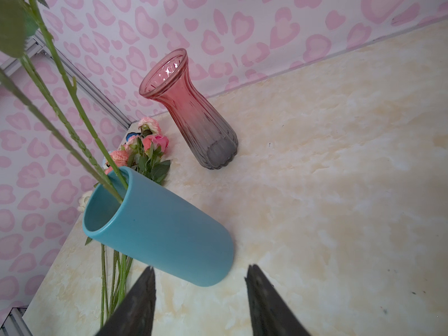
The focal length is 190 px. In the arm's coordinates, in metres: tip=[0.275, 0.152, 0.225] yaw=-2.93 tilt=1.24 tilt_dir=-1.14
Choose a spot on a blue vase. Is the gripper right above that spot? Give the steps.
Blue vase: at (165, 230)
Going straight down, the gripper lands at: (291, 312)
Error right in the image ~ -0.076 m
Error up in the image ~ 0.060 m
Image right, in the arm's axes = (cos(yaw), sin(yaw)) = (cos(-2.93), sin(-2.93)) = (-0.978, -0.210)
Image up, in the arm's axes = (-sin(yaw), cos(yaw)) = (0.210, -0.978)
Move = error right * image right + error up * image up = -0.076 * (-0.978, -0.210) + 0.060 * (0.210, -0.978) = (0.087, -0.043) m
New position = tip + move = (0.275, 0.152) + (0.087, -0.043) = (0.362, 0.109) m
Distance to move = sqrt(0.087**2 + (-0.043)**2) = 0.097 m
Lined up (within 0.02 m)? 0.097 >= 0.02, so no
